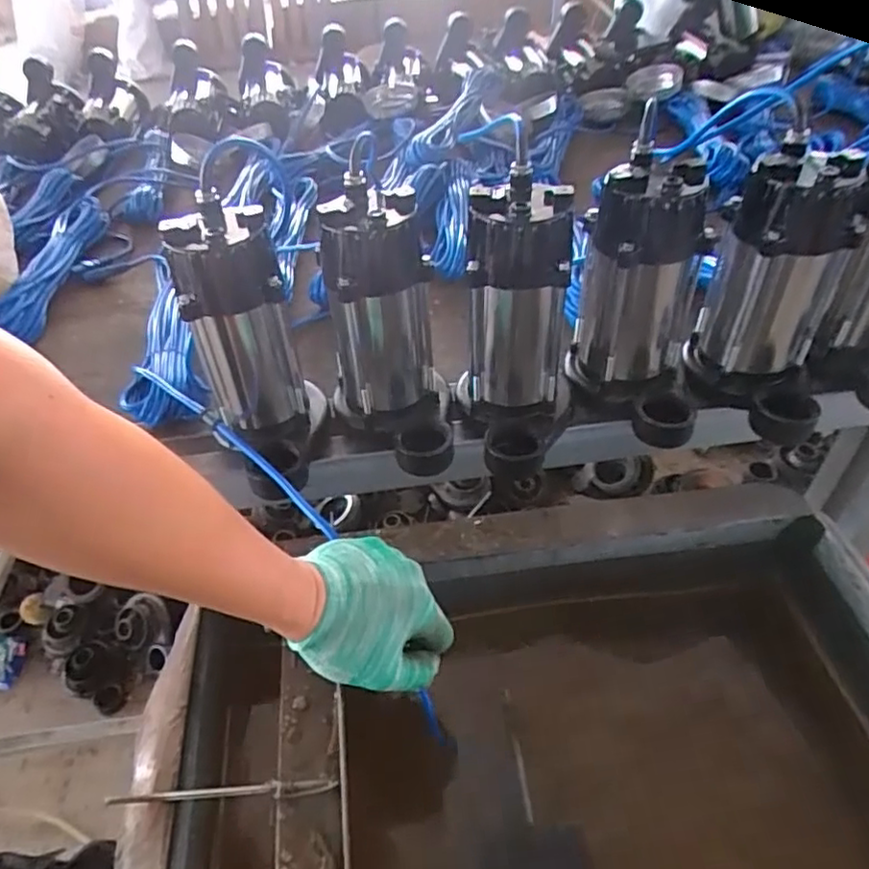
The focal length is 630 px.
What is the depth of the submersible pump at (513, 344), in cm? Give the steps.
Endpoints: (515, 166), (513, 482)
True span ≈ 28.7 cm
Span in pixels = sqrt((515 - 513)^2 + (482 - 166)^2) = 316 px
Depth = focal length * true span / span in pixels = 630 * 28.7 / 316 = 57.2 cm
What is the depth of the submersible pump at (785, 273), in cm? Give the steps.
Endpoints: (831, 152), (762, 440)
True span ≈ 27.4 cm
Span in pixels = sqrt((831 - 762)^2 + (440 - 152)^2) = 296 px
Depth = focal length * true span / span in pixels = 630 * 27.4 / 296 = 58.3 cm
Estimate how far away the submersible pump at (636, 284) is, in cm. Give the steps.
Endpoints: (679, 156), (660, 448)
True span ≈ 27.0 cm
Span in pixels = sqrt((679 - 660)^2 + (448 - 156)^2) = 293 px
Depth = focal length * true span / span in pixels = 630 * 27.0 / 293 = 58.1 cm
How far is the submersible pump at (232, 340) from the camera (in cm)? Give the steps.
Endpoints: (198, 191), (296, 486)
True span ≈ 27.8 cm
Span in pixels = sqrt((296 - 198)^2 + (486 - 191)^2) = 311 px
Depth = focal length * true span / span in pixels = 630 * 27.8 / 311 = 56.3 cm
